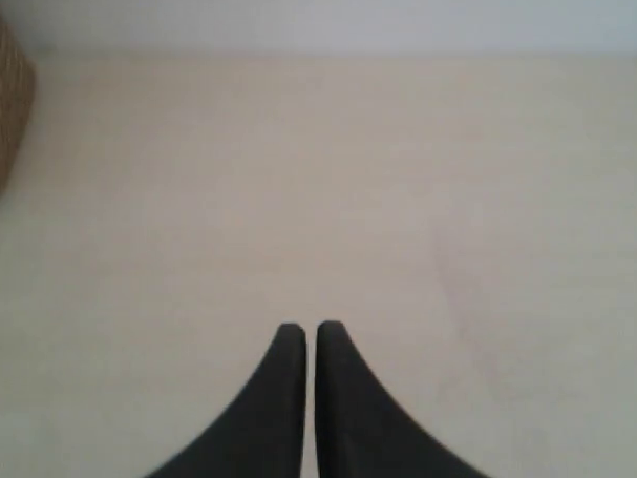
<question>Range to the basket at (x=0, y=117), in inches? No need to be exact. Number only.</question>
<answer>15</answer>
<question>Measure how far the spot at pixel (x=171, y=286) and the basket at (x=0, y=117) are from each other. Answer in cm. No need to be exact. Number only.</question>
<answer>17</answer>
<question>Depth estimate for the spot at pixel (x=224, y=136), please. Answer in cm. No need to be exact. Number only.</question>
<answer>46</answer>
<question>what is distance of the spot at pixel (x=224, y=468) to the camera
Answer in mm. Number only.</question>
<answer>64</answer>
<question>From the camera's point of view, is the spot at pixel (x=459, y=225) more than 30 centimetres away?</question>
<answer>yes</answer>
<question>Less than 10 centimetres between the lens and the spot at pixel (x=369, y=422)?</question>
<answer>yes</answer>
